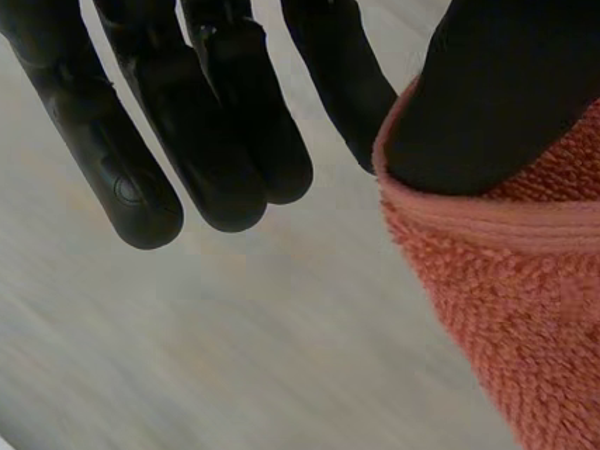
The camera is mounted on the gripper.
For this image, is pixel <349, 301> less than 110 centimeters away from the camera?
Yes
please estimate depth for pixel <27, 342>
Approximately 53.3 centimeters
Find the real distance, not the image one, between pixel <79, 272> and pixel <408, 13>.
Approximately 41.0 centimeters
For this image, determine the depth of pixel <408, 13>.
Approximately 54.4 centimeters
Estimate the true distance between pixel <349, 301> and pixel <9, 220>.
Approximately 34.9 centimeters
I want to know how far pixel <378, 366> is from pixel <27, 342>.
Approximately 34.1 centimeters
I need to know: is pixel <87, 211> over 120 centimeters from the camera?
No
